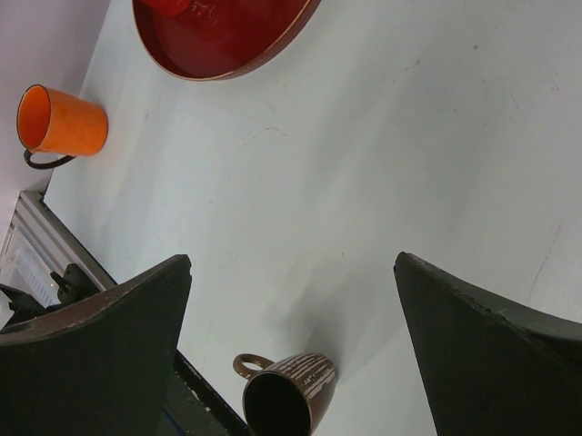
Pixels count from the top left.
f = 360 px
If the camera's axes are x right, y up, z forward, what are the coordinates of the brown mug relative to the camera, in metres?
(-0.007, -0.166, 0.338)

